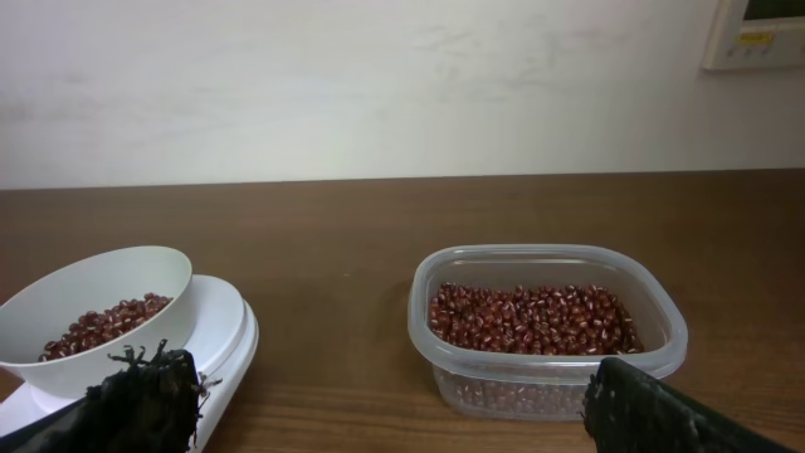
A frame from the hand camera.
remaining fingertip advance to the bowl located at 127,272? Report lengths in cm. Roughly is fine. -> 21 centimetres forward.
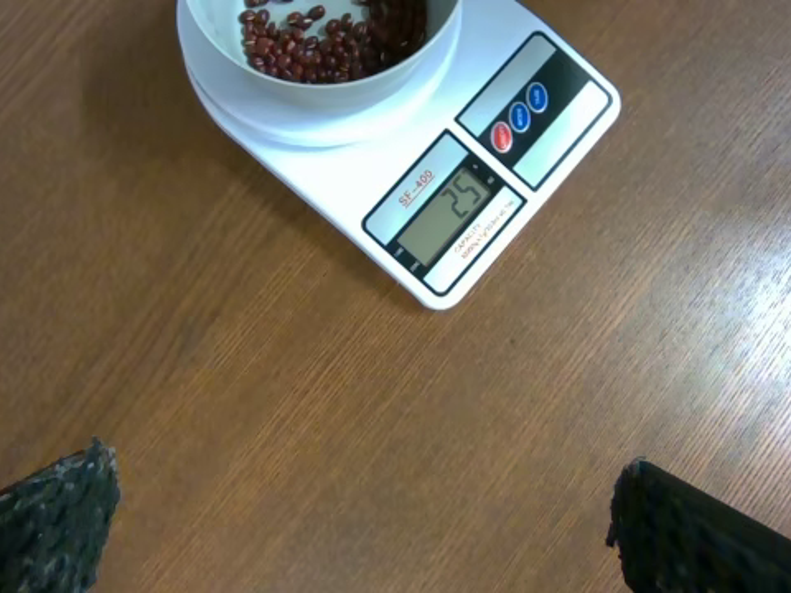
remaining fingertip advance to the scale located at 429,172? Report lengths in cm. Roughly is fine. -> 20 centimetres forward.
